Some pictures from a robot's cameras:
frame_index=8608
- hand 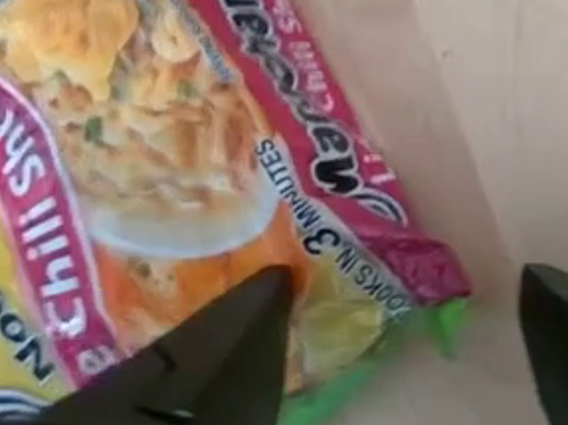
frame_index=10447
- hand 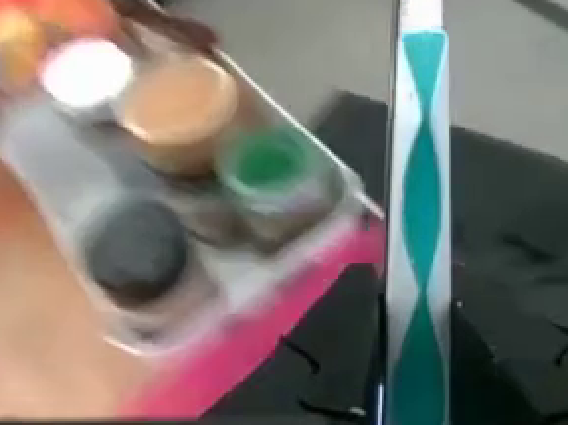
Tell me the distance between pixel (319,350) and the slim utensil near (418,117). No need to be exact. approximately 4 centimetres
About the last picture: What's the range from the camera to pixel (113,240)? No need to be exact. approximately 28 centimetres
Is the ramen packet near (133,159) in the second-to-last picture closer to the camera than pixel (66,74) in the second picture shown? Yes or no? yes
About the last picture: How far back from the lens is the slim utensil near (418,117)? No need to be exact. approximately 9 centimetres
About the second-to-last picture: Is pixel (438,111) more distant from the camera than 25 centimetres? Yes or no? no
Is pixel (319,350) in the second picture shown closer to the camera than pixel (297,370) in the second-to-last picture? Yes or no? yes
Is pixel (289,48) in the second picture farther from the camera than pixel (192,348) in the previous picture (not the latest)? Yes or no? yes
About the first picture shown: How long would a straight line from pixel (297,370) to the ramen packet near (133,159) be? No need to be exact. approximately 5 centimetres
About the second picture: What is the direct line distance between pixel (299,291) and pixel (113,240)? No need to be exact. approximately 9 centimetres
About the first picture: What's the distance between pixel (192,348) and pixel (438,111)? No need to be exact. approximately 7 centimetres
